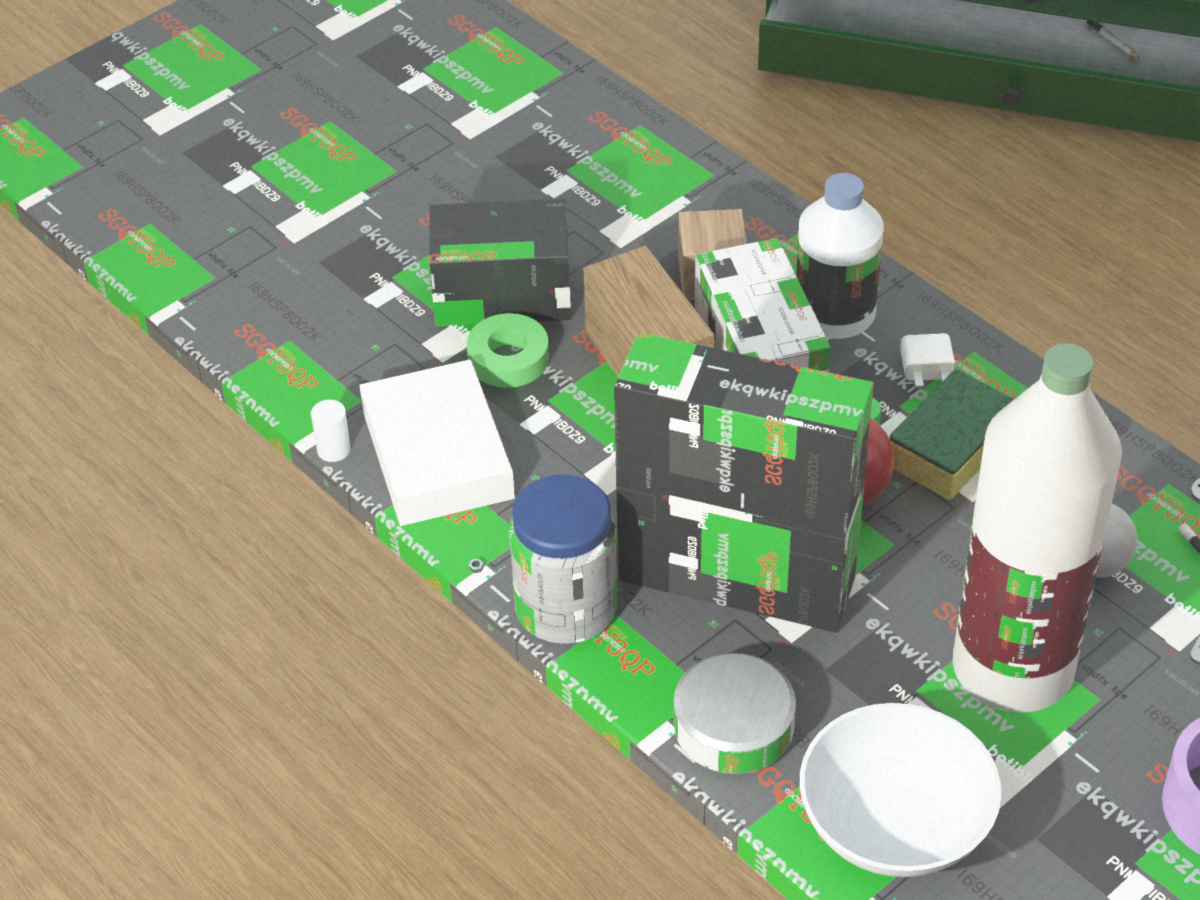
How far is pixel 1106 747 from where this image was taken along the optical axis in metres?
1.648

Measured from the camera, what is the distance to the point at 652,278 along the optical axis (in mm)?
1873

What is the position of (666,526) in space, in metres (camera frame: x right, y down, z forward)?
(0.048, 0.055, 1.694)

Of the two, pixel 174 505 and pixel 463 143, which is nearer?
pixel 463 143

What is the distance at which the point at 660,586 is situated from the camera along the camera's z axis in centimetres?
174.7

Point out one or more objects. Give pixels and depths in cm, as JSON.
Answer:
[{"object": "box", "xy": [499, 261], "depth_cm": 189.4}, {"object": "can", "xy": [734, 713], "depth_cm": 163.2}]

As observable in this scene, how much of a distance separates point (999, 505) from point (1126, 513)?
239 mm

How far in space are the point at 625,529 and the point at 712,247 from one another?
1.044 ft

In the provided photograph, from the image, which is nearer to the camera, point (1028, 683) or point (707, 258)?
point (1028, 683)

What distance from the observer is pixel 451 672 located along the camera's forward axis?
2698mm

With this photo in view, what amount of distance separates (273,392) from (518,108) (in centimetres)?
40.1

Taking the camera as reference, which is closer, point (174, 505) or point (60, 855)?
point (60, 855)

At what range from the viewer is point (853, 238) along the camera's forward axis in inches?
73.04

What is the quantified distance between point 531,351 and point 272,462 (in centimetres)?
109.0

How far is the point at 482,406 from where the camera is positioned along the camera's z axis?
183.7 cm

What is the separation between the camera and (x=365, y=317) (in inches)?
76.93

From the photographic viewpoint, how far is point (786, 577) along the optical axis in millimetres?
1693

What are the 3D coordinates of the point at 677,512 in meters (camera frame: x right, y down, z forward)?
(0.055, 0.045, 1.679)
